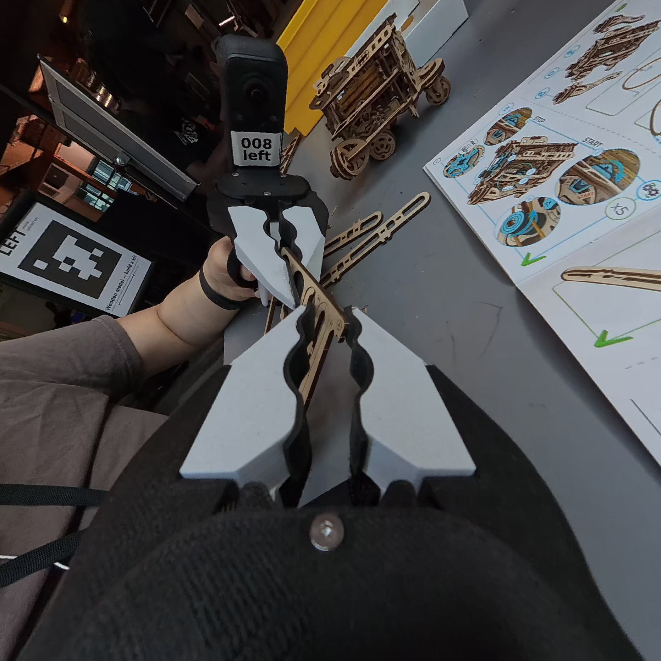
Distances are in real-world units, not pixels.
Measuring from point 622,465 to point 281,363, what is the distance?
12.4 cm

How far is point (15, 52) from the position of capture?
136.25 inches

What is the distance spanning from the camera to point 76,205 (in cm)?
488.6

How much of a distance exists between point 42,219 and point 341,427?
0.92 meters

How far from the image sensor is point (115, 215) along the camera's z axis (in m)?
1.18

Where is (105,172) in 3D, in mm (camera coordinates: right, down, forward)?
(-3878, -2716, 4954)

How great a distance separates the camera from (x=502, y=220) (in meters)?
0.17

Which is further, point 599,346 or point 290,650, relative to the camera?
point 599,346

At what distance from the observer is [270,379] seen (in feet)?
0.29

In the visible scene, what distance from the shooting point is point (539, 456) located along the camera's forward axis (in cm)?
11.6

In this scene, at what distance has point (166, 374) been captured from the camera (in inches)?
106.59

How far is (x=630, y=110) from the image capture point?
0.14 m

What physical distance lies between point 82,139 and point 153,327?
66.5cm

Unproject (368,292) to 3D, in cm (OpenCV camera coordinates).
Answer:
(3.1, -3.1, 23.2)

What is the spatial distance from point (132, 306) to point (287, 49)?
0.70 meters

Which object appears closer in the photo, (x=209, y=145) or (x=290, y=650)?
(x=290, y=650)

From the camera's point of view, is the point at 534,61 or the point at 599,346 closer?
the point at 599,346
